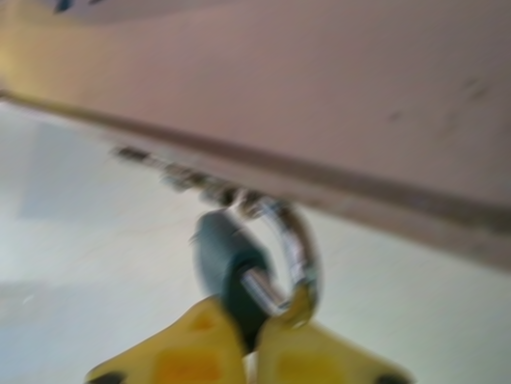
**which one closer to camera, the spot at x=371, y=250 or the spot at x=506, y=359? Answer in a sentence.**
Of the spot at x=371, y=250 and the spot at x=506, y=359, the one in front from the camera's view is the spot at x=506, y=359.

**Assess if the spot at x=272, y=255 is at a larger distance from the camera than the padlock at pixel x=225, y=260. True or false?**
true

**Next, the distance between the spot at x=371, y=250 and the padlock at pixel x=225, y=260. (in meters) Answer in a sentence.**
From the spot at x=371, y=250 to the padlock at pixel x=225, y=260 it is 0.048 m.

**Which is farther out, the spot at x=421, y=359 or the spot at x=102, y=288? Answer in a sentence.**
Out of the spot at x=421, y=359 and the spot at x=102, y=288, the one further from the camera is the spot at x=102, y=288.

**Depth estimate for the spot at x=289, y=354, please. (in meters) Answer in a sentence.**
The distance between the lens and the spot at x=289, y=354 is 0.073 m.

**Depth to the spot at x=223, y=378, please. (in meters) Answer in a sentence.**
The spot at x=223, y=378 appears at a camera distance of 0.066 m.

